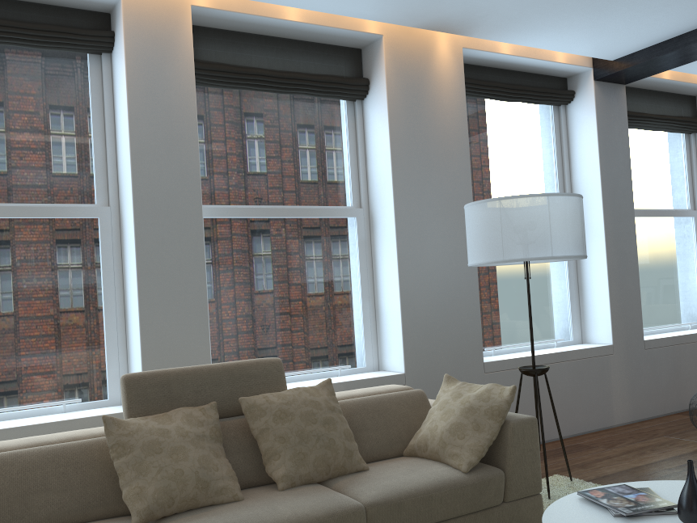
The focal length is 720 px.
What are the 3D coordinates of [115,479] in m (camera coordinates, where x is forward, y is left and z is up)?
(3.01, 0.97, -0.91)

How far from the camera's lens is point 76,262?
4.18m

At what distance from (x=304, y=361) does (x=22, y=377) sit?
1728 millimetres

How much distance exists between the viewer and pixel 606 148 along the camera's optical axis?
6005 mm

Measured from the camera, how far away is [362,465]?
3.39 metres

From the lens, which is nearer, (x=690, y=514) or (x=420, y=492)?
(x=690, y=514)

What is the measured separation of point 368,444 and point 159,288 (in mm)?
1477

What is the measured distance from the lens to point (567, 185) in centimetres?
621

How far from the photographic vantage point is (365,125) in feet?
17.0

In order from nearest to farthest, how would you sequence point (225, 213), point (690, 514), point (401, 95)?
point (690, 514) → point (225, 213) → point (401, 95)

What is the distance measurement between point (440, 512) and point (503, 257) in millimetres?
1487

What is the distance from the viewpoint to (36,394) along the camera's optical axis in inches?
159

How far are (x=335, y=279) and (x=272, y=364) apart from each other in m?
1.50

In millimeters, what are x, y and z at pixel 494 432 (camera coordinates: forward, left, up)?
(3379, -693, -811)

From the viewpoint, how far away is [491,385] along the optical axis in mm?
3558

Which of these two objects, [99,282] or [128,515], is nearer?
[128,515]

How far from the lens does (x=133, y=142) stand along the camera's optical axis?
160 inches

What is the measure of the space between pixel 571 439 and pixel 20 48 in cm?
464

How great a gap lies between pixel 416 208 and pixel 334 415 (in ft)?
6.47

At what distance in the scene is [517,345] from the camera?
5.74 m

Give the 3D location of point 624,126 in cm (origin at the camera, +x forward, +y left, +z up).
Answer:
(614, -238, 116)

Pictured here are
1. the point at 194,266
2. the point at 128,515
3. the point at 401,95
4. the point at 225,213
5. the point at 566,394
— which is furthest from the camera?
the point at 566,394
